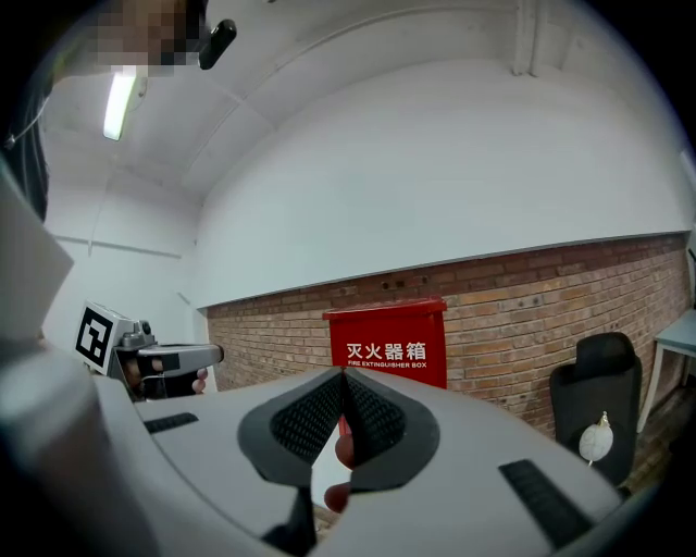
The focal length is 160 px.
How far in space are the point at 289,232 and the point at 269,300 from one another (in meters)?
0.588

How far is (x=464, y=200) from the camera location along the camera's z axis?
59.3 cm

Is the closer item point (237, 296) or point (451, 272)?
point (451, 272)

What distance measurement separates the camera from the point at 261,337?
4.115ft

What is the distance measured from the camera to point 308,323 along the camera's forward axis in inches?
41.46

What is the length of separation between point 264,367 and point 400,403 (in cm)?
154.3

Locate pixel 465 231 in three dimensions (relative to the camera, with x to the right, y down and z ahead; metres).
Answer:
(0.491, -0.205, 0.589)

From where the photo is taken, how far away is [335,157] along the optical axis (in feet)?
2.986

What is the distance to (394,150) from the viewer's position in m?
0.747

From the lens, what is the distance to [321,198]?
91.9 centimetres

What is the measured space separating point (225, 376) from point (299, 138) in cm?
264.5

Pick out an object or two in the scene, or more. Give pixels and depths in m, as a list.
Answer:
- box (390, 343): 0.427 m

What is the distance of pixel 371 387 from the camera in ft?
0.250

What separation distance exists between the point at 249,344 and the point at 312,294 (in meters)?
0.888

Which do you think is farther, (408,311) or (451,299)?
(451,299)

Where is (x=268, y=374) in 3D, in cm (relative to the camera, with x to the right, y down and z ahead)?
(-68.5, 80.7, 120.3)

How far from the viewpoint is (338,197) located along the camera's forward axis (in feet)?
2.848

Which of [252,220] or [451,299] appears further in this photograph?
[252,220]
